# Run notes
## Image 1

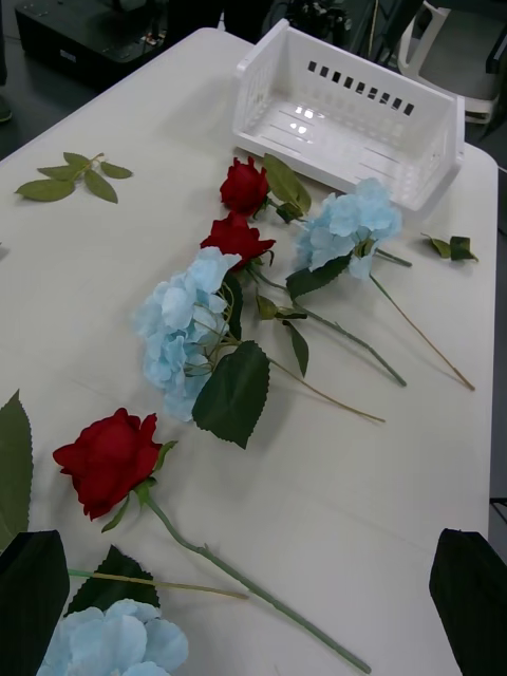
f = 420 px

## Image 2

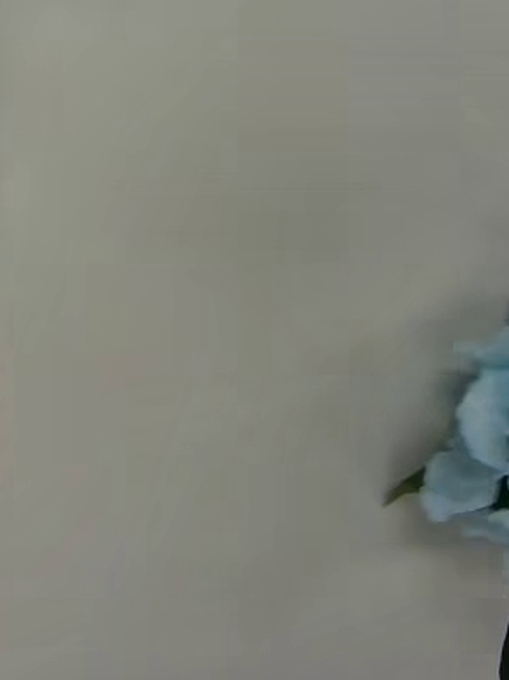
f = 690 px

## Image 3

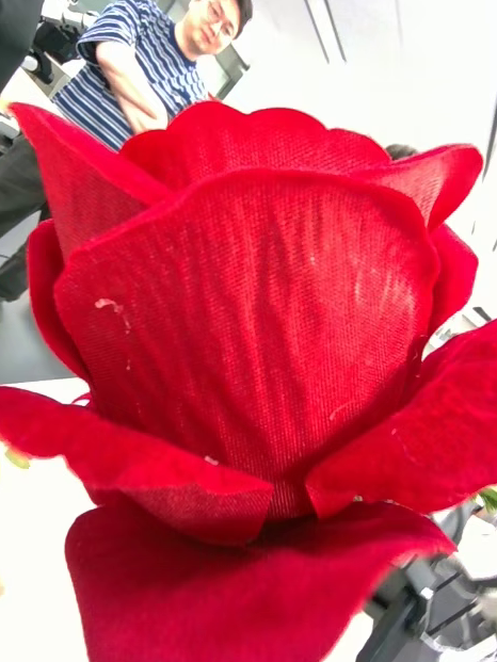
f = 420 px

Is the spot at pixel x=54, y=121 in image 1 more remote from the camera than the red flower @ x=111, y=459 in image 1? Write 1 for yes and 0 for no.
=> 1
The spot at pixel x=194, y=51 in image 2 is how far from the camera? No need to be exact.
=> around 30 centimeters
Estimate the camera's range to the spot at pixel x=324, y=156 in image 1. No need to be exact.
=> around 74 centimeters
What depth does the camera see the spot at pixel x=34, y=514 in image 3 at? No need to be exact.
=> around 52 centimeters
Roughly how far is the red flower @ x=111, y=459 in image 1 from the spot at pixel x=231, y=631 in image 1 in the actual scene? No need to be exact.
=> around 17 centimeters
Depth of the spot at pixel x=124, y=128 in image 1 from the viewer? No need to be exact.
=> around 65 centimeters
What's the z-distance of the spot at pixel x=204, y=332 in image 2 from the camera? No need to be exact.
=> around 29 centimeters
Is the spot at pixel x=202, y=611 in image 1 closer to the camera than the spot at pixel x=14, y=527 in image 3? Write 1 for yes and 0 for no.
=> 1
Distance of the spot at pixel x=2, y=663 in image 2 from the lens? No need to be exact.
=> around 26 centimeters
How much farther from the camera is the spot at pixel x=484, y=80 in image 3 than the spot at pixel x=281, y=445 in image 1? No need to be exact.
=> 235 centimeters
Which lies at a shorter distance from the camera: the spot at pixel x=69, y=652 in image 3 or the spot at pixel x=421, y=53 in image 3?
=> the spot at pixel x=69, y=652 in image 3
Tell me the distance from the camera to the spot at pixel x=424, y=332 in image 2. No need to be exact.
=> around 31 centimeters
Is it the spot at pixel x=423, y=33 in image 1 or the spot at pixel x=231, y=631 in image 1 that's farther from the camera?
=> the spot at pixel x=423, y=33 in image 1
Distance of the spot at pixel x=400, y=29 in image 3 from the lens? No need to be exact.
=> around 296 centimeters
